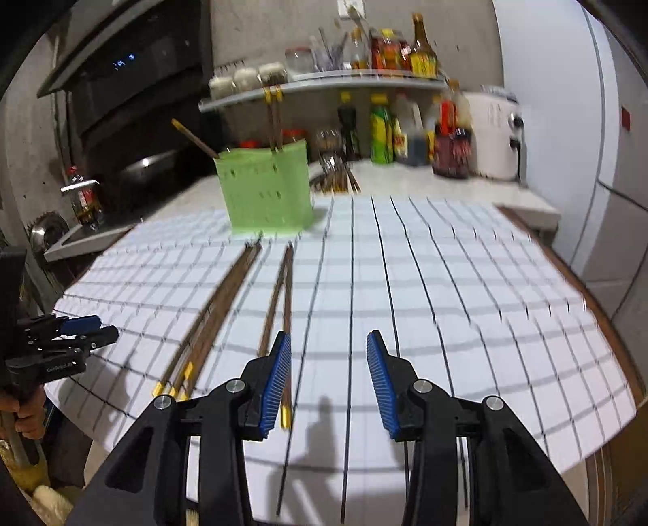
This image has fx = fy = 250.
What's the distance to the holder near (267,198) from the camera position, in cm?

Around 35.7 cm.

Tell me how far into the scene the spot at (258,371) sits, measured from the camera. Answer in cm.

Around 8.7 cm.

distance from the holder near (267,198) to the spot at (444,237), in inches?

Around 10.7 in.

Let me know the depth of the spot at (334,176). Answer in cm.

Around 61.9 cm.

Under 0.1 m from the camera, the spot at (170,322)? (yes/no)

No.

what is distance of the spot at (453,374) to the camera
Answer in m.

Around 0.170 m.

